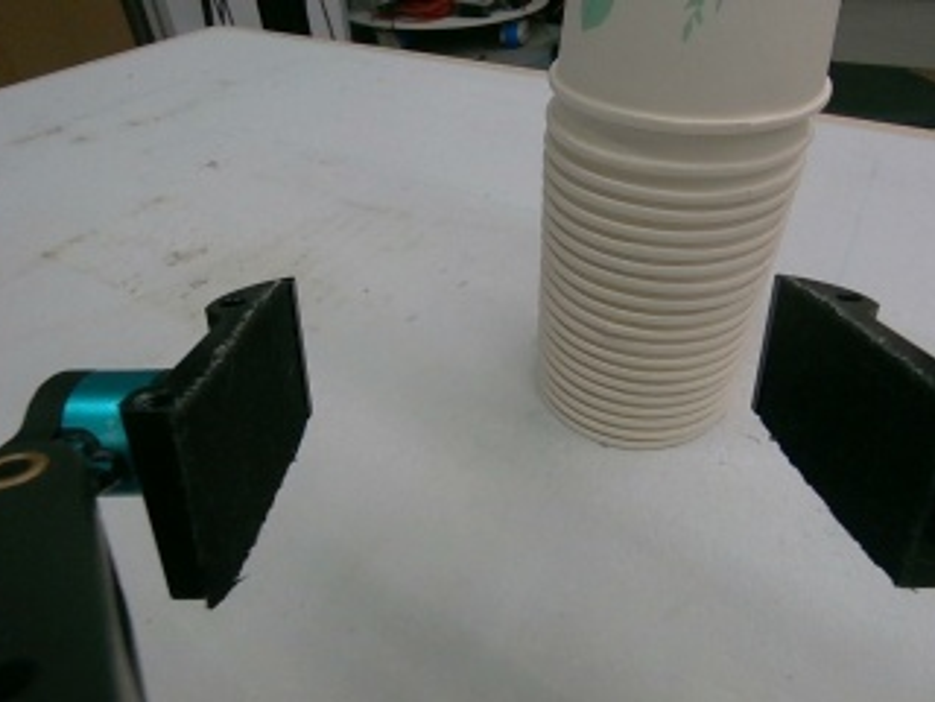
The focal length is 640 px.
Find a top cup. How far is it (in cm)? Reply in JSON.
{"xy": [708, 65], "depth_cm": 13.8}
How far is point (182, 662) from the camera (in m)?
0.17
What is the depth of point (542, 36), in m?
2.95
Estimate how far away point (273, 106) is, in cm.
48.8
